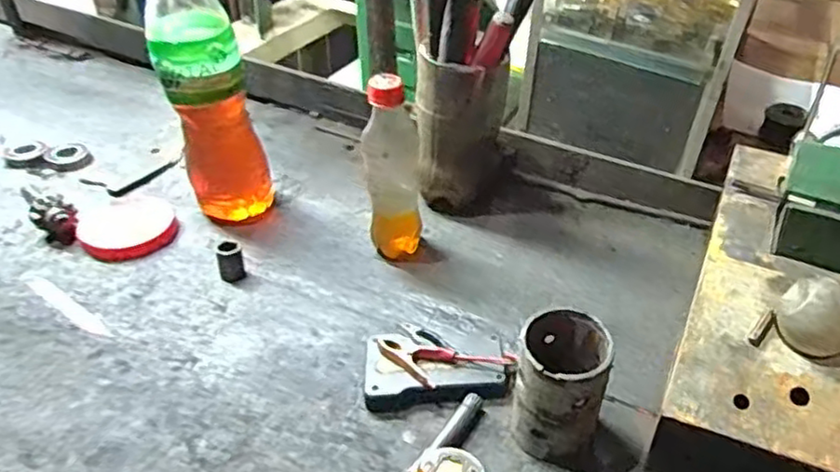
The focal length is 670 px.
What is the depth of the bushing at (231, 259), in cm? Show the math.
Opposite edges: (226, 239), (235, 284)
Physical size ≈ 4.4 cm
Size in pixels = sqrt((235 - 226)^2 + (284 - 239)^2) = 46 px
Depth = focal length * physical size / size in pixels = 670 * 4.4 / 46 = 64.1 cm
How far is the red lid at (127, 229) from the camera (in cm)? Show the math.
Opposite edges: (79, 244), (175, 213)
Physical size ≈ 10.5 cm
Size in pixels = sqrt((175 - 79)^2 + (244 - 213)^2) = 101 px
Depth = focal length * physical size / size in pixels = 670 * 10.5 / 101 = 69.7 cm
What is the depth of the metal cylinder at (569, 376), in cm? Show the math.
Opposite edges: (569, 307), (551, 462)
Physical size ≈ 12.0 cm
Size in pixels = sqrt((569 - 551)^2 + (462 - 307)^2) = 156 px
Depth = focal length * physical size / size in pixels = 670 * 12.0 / 156 = 51.5 cm
